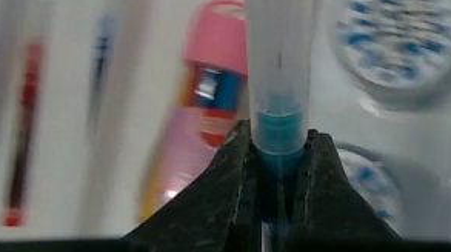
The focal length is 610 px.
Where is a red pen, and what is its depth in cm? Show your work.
Location: (28, 96)
Opposite edges: (12, 227), (40, 4)
Apparent size = √((40 − 12)² + (227 − 4)²) = 225 px
Real size ≈ 13.8 cm
Distance from the camera = focal length × real size / apparent size = 610 × 13.8 / 225 = 37.4 cm
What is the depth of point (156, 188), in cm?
31.2
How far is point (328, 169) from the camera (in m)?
0.112
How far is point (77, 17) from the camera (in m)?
0.380
